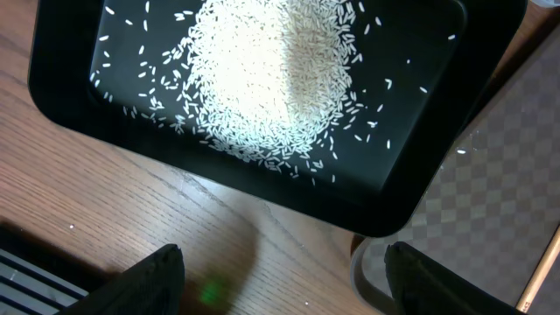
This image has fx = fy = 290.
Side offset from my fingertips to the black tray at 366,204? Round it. Should be 3 inches right.
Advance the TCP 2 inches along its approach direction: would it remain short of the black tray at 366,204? Yes.
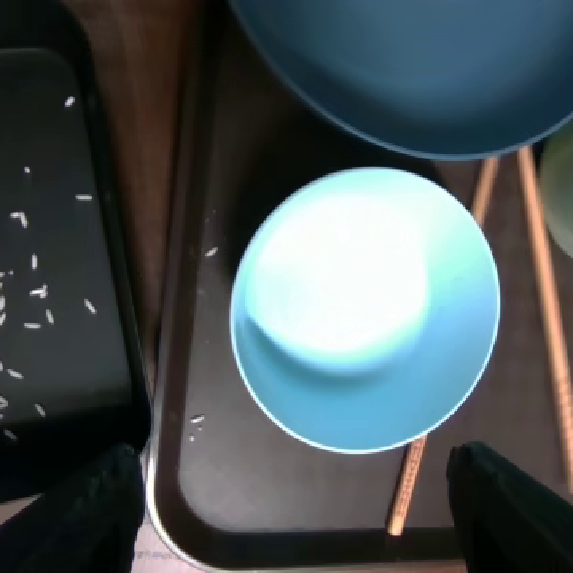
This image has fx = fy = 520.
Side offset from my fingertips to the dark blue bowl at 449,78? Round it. Should be 3 inches right.
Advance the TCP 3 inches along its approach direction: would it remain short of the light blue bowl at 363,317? Yes.
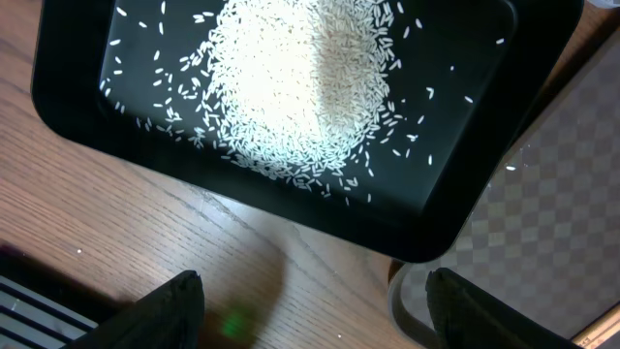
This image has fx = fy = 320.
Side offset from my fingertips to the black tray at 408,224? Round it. Should be 3 inches right.
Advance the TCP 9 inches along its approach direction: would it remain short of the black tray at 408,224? No.
